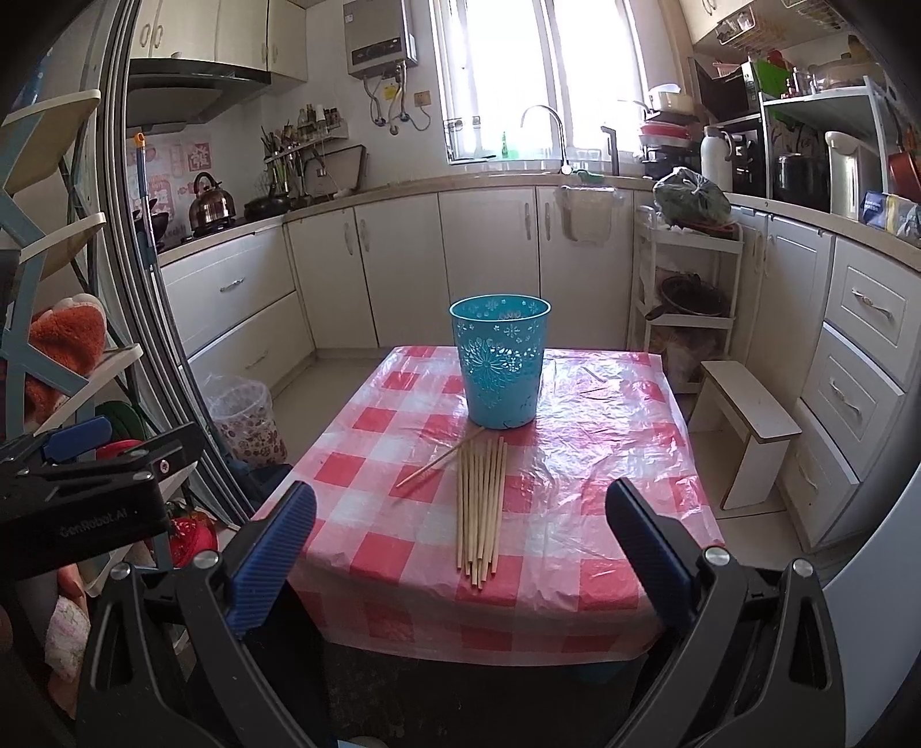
(1) With x growing to the right, is centre_x minus the shelf rack located at (650, 235)'s x greater than zero?
Solution: No.
(2) Which way should a virtual pan shift the view, right or left, so that the kettle located at (212, 209) drifts toward the centre?
Solution: Left.
(3) If the picture were gradually cropped from its left side, which of the pale wooden chopstick located at (481, 430) or the kettle located at (212, 209) would survive longer?
Solution: The pale wooden chopstick.
